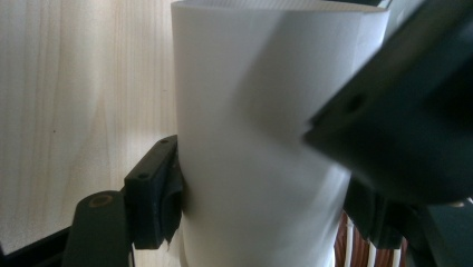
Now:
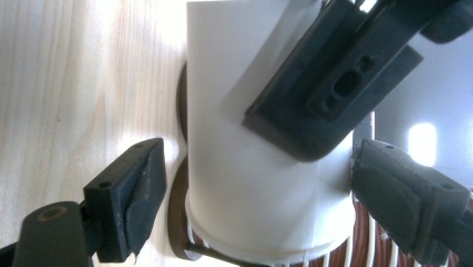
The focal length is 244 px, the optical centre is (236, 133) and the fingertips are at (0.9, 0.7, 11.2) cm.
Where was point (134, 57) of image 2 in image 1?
[133, 55]
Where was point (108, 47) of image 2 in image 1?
[104, 47]
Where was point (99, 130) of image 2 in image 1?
[101, 138]
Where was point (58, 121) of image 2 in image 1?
[54, 133]
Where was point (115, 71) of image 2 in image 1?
[114, 73]
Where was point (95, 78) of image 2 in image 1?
[92, 82]
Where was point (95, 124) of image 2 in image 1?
[95, 131]
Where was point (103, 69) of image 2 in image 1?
[100, 71]
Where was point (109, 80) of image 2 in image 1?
[108, 83]
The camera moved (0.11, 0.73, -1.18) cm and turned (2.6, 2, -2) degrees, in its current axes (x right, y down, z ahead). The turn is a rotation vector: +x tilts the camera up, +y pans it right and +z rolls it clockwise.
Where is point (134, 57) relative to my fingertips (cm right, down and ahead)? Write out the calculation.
Same point in image 1: (133, 55)
Lens distortion: small
Without the rotation = (133, 55) rotated by (-2.6, -2, 2) degrees = (127, 62)
Parallax in x = 127 − 134 = -7 px, too small to triangulate
Estimated depth ≈ 15.7 cm
Right of the camera = (x − centre x) × depth / focal length = (134 − 236) × 15.7 / 244 = -6.6 cm
Down from the camera = (y − centre y) × depth / focal length = (57 − 133) × 15.7 / 244 = -4.9 cm
From the fingertips = (right, down, depth) − fingertips = (-6.6, -4.9, 15.7) − (0.9, 0.7, 11.2) = (-7.5, -5.6, 4.5) cm
Between the fingers? no
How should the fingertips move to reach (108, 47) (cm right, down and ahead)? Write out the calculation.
Same point in image 1: (104, 47)
Lens distortion: small
Without the rotation = (104, 47) rotated by (-2.6, -2, 2) degrees = (98, 53)
Parallax in x = 98 − 108 = -10 px
Pixels from centre = 98 − 236 = -138 px
Depth = (focal length × move right − pixels from centre × move ahead) / parallax = (244 × 0.11 − (-138) × (-1.18)) / (-10) = (26.84 − 162.84) / (-10) = -136 / (-10) = 13.6 cm
Right of the camera = (x − centre x) × depth / focal length = (108 − 236) × 13.6 / 244 = -7.1 cm
Down from the camera = (y − centre y) × depth / focal length = (47 − 133) × 13.6 / 244 = -4.8 cm
From the fingertips = (right, down, depth) − fingertips = (-7.1, -4.8, 13.6) − (0.9, 0.7, 11.2) = (-8.0, -5.5, 2.4) cm
Between the fingers? no
